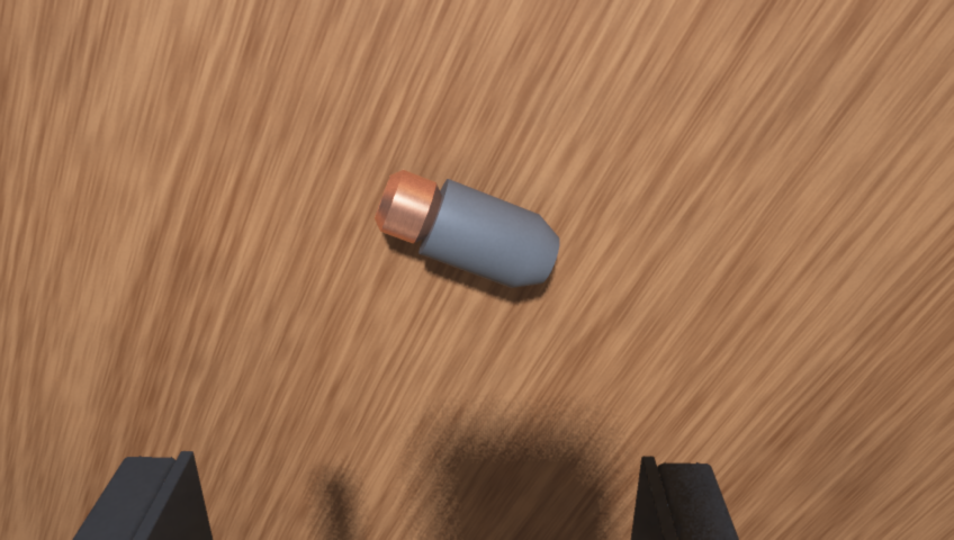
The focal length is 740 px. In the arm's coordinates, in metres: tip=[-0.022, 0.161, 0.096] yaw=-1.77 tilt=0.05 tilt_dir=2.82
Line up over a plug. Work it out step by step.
Plug: pixel (468, 230)
Spot straight below the gripper: (449, 238)
Gap right in the picture ≈ 0.005 m
Gap up in the picture ≈ 0.002 m
Picture right, in the arm's axes = (cos(yaw), sin(yaw)) = (cos(-1.77), sin(-1.77)) = (-0.198, -0.980)
Picture up, in the arm's axes = (-sin(yaw), cos(yaw)) = (0.980, -0.198)
Move = gap right · picture right + gap up · picture up = 0.005 · (-0.198, -0.980) + 0.002 · (0.980, -0.198) = (0.001, -0.005) m
New position = tip + move = (-0.022, 0.161) + (0.001, -0.005) = (-0.021, 0.156) m
Distance to move = √(0.001² + (-0.005)²) = 0.005 m
Already lined up (within 0.02 m)? 0.005 < 0.02, so yes
